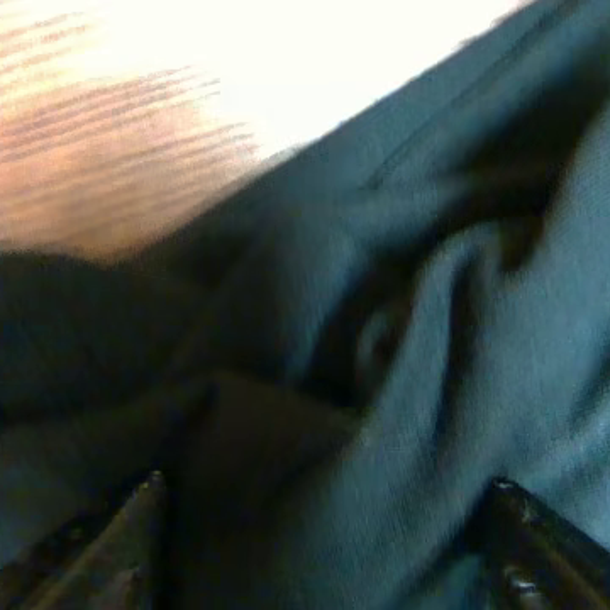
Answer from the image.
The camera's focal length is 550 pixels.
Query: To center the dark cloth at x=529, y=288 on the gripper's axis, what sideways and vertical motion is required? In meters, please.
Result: 0.040 m right; 0.028 m up
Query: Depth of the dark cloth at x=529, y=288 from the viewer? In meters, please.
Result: 0.108 m
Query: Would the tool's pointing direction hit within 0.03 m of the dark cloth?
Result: no
